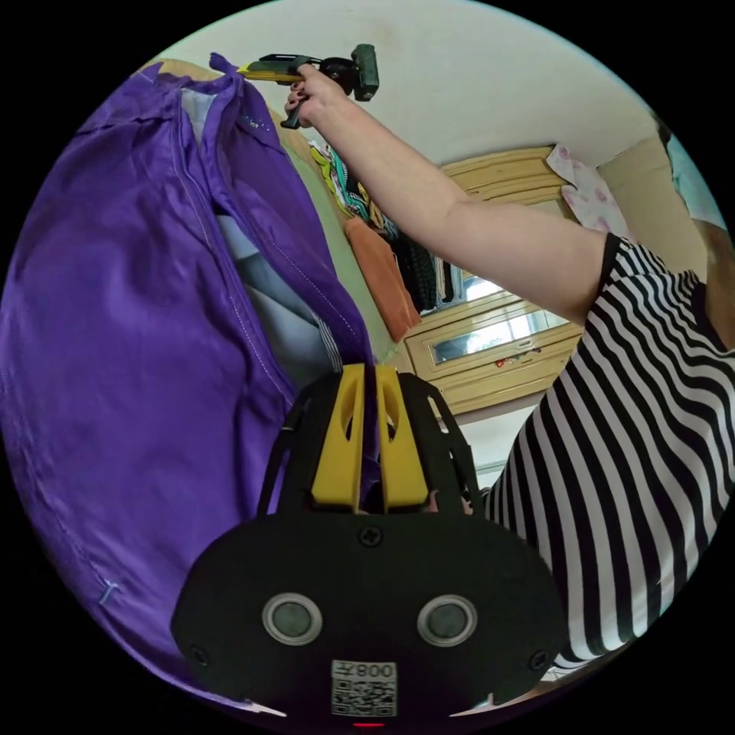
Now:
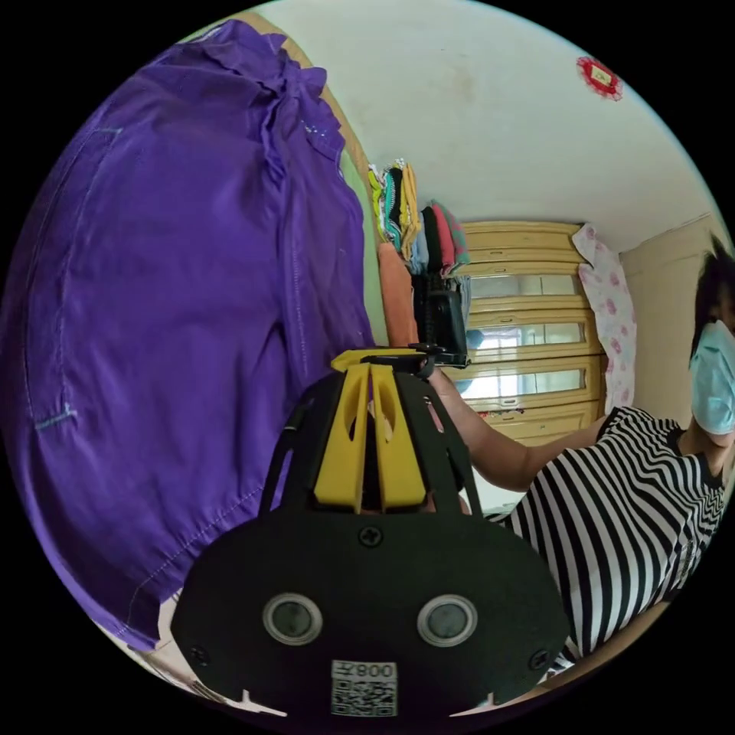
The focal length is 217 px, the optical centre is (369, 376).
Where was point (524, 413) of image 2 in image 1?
[541, 352]
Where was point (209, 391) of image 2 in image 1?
[198, 517]
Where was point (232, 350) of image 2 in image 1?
[200, 464]
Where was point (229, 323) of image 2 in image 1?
[183, 437]
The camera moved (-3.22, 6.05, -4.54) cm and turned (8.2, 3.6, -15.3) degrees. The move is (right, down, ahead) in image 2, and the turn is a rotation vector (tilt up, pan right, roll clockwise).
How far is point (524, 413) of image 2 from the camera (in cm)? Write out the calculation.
In image 1: (541, 352)
Lens distortion: too large to triangulate
Depth by eye ≈ 149.2 cm
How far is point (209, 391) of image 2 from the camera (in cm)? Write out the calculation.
In image 1: (198, 517)
Lens distortion: too large to triangulate
Depth by eye ≈ 12.2 cm
